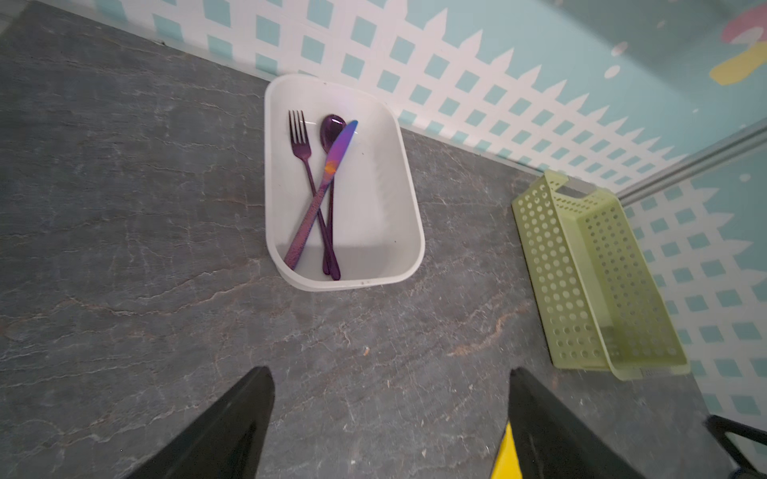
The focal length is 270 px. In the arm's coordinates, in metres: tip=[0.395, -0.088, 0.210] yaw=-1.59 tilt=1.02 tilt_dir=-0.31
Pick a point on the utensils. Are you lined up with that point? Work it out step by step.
Utensils: pixel (322, 198)
Spot straight below the gripper: (298, 386)
Offset right in the image ~ -0.002 m
Offset up in the image ~ 0.189 m
Image right, in the arm's axes = (cos(yaw), sin(yaw)) = (cos(-1.59), sin(-1.59)) = (-0.019, -1.000)
Image up, in the arm's axes = (-sin(yaw), cos(yaw)) = (1.000, -0.019)
Move = offset right * image right + offset up * image up = -0.002 * (-0.019, -1.000) + 0.189 * (1.000, -0.019) = (0.189, -0.002) m
Target = tip + move = (0.395, -0.088) + (0.189, -0.002) = (0.584, -0.090) m
Length of the move = sqrt(0.189**2 + (-0.002)**2) = 0.189 m
Lined up (within 0.02 m)? 0.189 >= 0.02, so no
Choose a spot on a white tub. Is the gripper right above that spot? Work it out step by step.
White tub: pixel (398, 187)
Spot straight below the gripper: (298, 386)
Offset right in the image ~ 0.087 m
Offset up in the image ~ 0.210 m
Image right, in the arm's axes = (cos(yaw), sin(yaw)) = (cos(-1.59), sin(-1.59)) = (-0.019, -1.000)
Image up, in the arm's axes = (-sin(yaw), cos(yaw)) = (1.000, -0.019)
Move = offset right * image right + offset up * image up = 0.087 * (-0.019, -1.000) + 0.210 * (1.000, -0.019) = (0.208, -0.091) m
Target = tip + move = (0.395, -0.088) + (0.208, -0.091) = (0.603, -0.179) m
Length of the move = sqrt(0.208**2 + (-0.091)**2) = 0.227 m
Lined up (within 0.02 m)? 0.227 >= 0.02, so no
